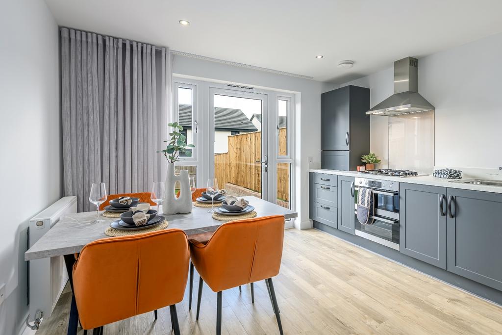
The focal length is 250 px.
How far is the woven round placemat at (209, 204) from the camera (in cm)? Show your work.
Opposite edges: (193, 204), (221, 205)
Real size ≈ 21.8 cm
Size in pixels = √((221 − 193)² + (205 − 204)²) = 28 px
Distance from the camera = focal length × real size ÷ size in pixels = 250 × 21.8 ÷ 28 = 194.6 cm
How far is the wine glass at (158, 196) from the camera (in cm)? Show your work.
Opposite edges: (161, 181), (157, 214)
Real size ≈ 22.5 cm
Size in pixels = √((161 − 157)² + (214 − 181)²) = 33 px
Distance from the camera = focal length × real size ÷ size in pixels = 250 × 22.5 ÷ 33 = 170.5 cm
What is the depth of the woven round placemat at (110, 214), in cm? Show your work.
Opposite edges: (101, 214), (120, 214)
Real size ≈ 13.1 cm
Size in pixels = 120 − 101 = 19 px
Distance from the camera = focal length × real size ÷ size in pixels = 250 × 13.1 ÷ 19 = 172.4 cm
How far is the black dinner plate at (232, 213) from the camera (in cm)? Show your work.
Opposite edges: (214, 211), (254, 209)
Real size ≈ 27.4 cm
Size in pixels = √((254 − 214)² + (211 − 209)²) = 40 px
Distance from the camera = focal length × real size ÷ size in pixels = 250 × 27.4 ÷ 40 = 171.2 cm
